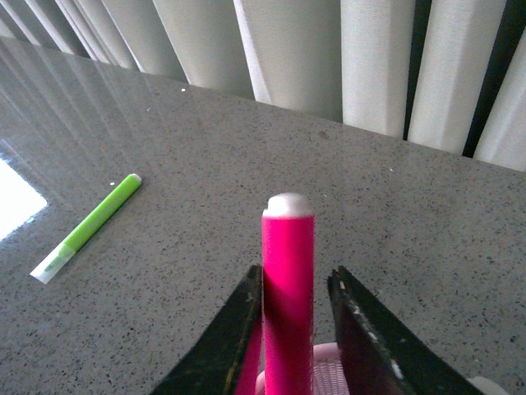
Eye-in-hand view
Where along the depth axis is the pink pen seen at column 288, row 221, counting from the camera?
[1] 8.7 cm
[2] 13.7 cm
[1] 8.7 cm
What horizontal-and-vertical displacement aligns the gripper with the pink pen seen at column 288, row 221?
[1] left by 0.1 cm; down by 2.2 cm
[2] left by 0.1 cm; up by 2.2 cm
[2] left by 0.1 cm; up by 2.2 cm
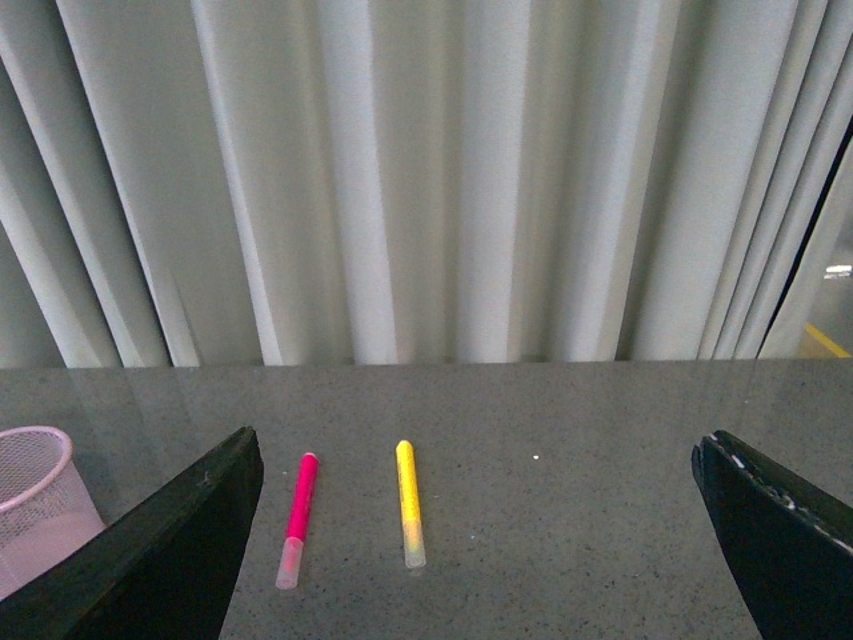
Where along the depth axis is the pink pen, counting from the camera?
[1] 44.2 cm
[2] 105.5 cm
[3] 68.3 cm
[1] 44.2 cm
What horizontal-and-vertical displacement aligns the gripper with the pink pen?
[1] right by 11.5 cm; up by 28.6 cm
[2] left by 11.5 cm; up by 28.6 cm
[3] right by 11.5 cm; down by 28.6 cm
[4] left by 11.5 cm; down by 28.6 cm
[4] left by 11.5 cm; down by 28.6 cm
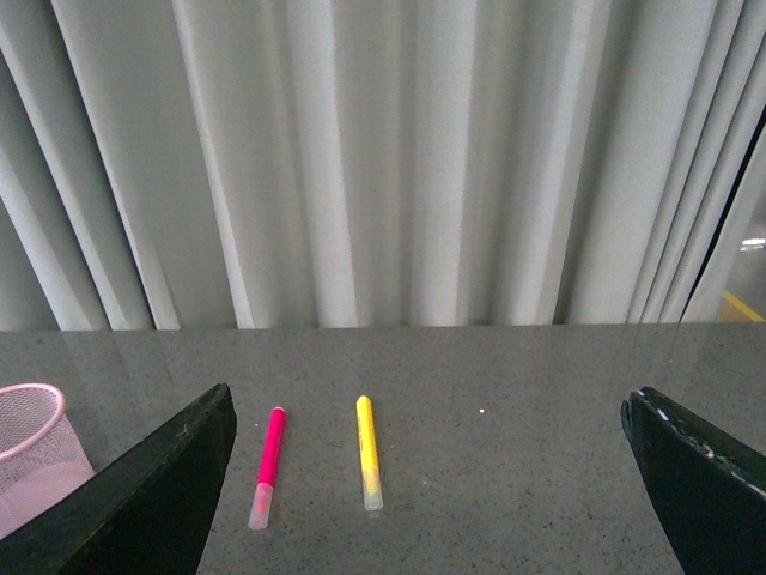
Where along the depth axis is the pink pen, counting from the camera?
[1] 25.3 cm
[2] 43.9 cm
[2] 43.9 cm
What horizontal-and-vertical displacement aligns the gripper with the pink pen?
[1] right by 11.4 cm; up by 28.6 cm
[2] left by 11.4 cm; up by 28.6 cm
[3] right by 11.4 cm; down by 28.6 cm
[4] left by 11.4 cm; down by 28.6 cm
[4] left by 11.4 cm; down by 28.6 cm
